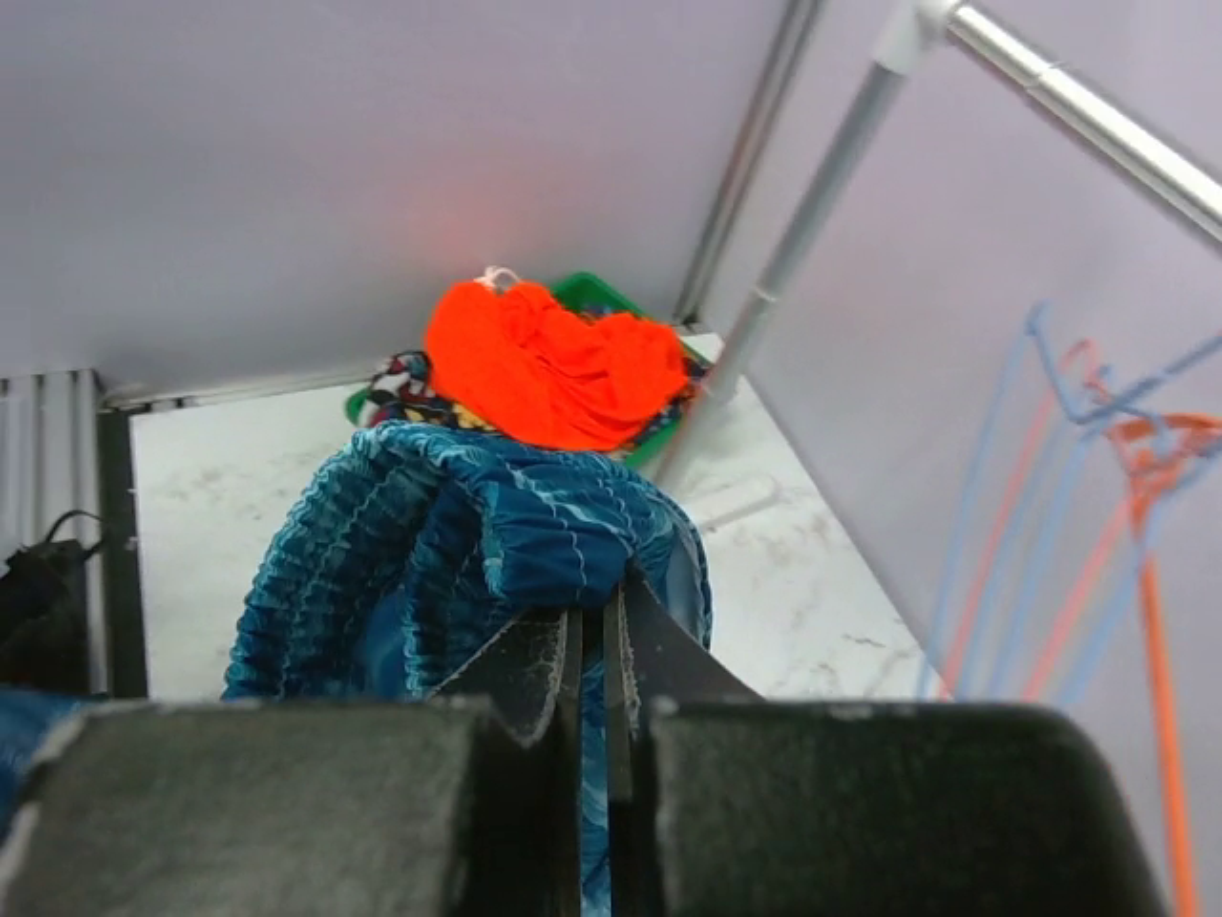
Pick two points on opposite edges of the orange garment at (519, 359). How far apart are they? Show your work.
Actual span ≈ 26.3 cm
Edge pixels: (429, 330), (665, 406)
Apparent span = √((665 - 429)² + (406 - 330)²) = 248 px
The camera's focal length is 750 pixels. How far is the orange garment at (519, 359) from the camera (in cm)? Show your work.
Depth = focal length · actual span / apparent span = 750 · 26.3 / 248 = 79.5 cm
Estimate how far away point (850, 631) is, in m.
0.776
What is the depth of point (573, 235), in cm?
88.9
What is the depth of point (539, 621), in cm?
10.2
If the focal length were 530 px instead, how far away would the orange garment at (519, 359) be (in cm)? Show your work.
Depth = focal length · actual span / apparent span = 530 · 26.3 / 248 = 56.2 cm
